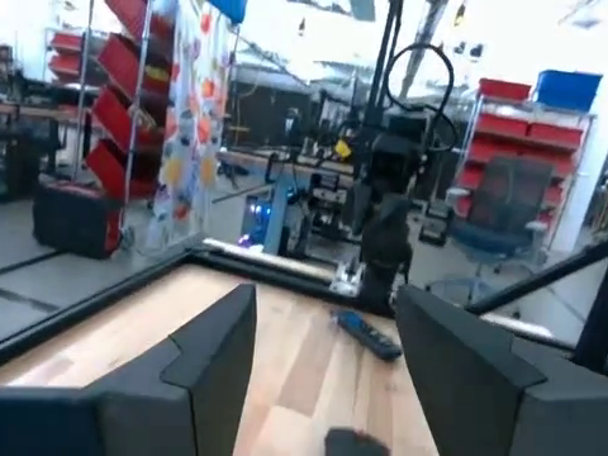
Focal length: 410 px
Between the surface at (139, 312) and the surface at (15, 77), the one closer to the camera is the surface at (139, 312).
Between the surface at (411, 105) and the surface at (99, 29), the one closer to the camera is the surface at (411, 105).
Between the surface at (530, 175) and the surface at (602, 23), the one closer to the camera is the surface at (530, 175).
